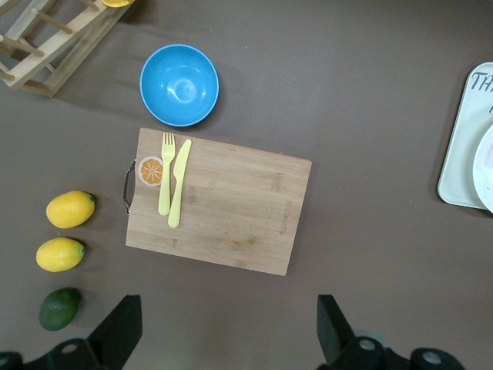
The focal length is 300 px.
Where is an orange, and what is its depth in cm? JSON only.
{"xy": [149, 169], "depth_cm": 56.6}
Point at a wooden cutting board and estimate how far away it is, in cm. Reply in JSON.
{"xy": [243, 193], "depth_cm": 57.5}
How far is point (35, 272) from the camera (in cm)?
61.8
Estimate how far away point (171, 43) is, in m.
0.544
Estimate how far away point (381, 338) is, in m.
0.638
